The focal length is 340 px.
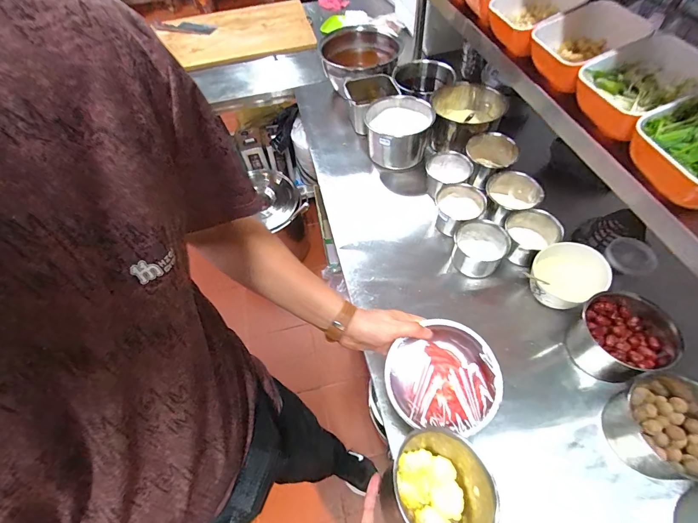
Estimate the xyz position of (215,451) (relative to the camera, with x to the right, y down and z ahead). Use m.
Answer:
(-0.144, 0.205, 0.368)

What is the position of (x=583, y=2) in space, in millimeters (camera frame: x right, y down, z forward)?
(458, -506, 667)

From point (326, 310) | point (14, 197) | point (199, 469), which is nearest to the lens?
point (14, 197)

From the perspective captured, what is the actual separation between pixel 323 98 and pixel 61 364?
128.3 cm

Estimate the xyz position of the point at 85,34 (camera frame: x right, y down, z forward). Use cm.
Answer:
(-14.6, -12.5, 18.9)

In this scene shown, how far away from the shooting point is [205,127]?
30.2cm

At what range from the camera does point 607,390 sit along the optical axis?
2.235 feet

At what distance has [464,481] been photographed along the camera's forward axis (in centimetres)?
49.4

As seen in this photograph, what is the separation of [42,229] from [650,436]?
84.2cm

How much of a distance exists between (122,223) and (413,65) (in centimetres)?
114.6

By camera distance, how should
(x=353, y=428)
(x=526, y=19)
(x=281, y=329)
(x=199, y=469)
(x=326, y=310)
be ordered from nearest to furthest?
(x=199, y=469) → (x=326, y=310) → (x=526, y=19) → (x=353, y=428) → (x=281, y=329)

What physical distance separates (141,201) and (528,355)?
744 millimetres

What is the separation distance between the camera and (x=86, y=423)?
24.3cm

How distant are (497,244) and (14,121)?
848mm

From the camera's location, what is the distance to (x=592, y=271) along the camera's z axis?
706 millimetres

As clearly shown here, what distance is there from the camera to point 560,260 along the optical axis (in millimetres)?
734

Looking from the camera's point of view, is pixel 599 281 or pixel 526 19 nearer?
pixel 599 281

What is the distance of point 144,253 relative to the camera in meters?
0.24

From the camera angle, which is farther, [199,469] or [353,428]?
[353,428]

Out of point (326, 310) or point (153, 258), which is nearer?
point (153, 258)

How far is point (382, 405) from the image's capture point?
0.67m

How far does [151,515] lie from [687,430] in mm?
801

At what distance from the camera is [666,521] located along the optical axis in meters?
0.54
